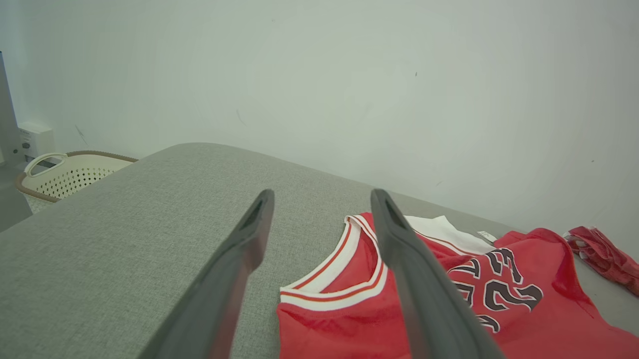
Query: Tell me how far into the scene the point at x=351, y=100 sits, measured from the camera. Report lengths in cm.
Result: 57.4 centimetres
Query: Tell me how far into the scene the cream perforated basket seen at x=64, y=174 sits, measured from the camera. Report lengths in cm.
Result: 60.6 centimetres
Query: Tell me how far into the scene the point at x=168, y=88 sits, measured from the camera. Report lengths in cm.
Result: 58.7 centimetres
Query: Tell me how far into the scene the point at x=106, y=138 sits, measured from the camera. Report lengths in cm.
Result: 64.3 centimetres
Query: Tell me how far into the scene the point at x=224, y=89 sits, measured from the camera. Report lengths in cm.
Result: 58.1 centimetres
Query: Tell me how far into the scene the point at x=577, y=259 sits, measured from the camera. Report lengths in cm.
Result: 44.0 centimetres
